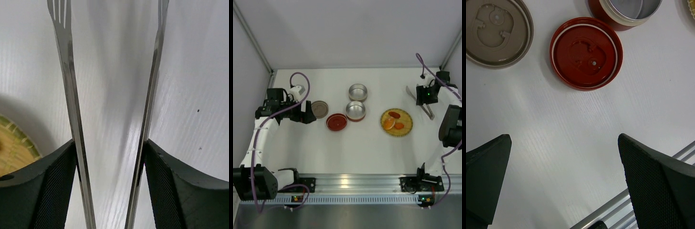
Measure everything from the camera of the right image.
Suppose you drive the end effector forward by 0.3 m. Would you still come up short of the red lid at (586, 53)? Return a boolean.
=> false
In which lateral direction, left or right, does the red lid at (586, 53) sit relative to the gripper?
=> Pretty sure it's right.
